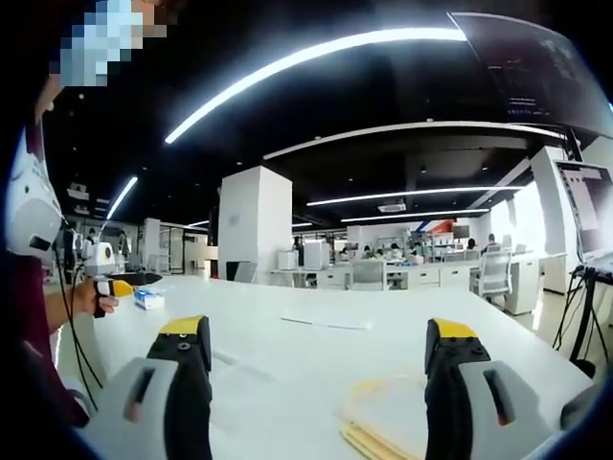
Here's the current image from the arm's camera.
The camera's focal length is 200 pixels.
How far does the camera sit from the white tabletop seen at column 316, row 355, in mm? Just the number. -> 380
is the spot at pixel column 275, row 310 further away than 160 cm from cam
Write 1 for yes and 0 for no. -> 0
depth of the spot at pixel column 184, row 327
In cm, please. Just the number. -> 8.2
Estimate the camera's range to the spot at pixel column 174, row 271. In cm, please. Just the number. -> 504.0
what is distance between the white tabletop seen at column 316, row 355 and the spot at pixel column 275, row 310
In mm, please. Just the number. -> 405
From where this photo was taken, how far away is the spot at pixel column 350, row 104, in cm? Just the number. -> 225.9
